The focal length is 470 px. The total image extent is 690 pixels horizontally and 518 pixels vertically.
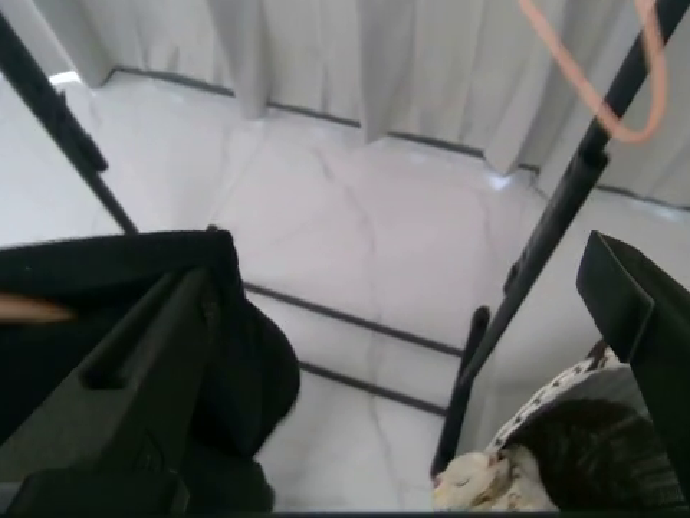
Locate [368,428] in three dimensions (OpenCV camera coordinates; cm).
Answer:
(5.2, 36.5, 100.4)

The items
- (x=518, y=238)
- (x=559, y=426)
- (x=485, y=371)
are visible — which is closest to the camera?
(x=559, y=426)

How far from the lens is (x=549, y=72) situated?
1.084 m

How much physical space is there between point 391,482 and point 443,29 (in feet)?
3.487

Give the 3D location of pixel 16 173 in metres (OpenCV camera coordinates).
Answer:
(-0.947, -0.247, 1.393)

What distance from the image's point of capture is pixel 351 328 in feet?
3.671

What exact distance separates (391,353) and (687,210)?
37.29 inches

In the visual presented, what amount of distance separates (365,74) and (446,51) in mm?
220

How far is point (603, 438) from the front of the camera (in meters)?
0.900

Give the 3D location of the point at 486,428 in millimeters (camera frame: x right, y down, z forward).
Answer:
(310, 369, 997)

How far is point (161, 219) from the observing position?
1299 millimetres

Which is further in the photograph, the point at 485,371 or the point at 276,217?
the point at 276,217

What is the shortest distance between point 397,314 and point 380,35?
71.3cm

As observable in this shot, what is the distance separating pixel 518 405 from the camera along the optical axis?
1.019 m

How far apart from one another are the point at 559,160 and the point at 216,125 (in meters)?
1.014

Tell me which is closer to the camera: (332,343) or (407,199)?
(332,343)

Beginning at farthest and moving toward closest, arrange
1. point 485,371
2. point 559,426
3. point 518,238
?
point 518,238, point 485,371, point 559,426

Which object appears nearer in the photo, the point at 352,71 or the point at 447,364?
the point at 447,364

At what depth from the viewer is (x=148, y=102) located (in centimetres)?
152.7

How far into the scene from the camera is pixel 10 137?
1464mm

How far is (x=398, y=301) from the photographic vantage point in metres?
1.155

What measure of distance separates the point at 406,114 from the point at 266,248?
22.28 inches

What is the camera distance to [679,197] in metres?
1.227
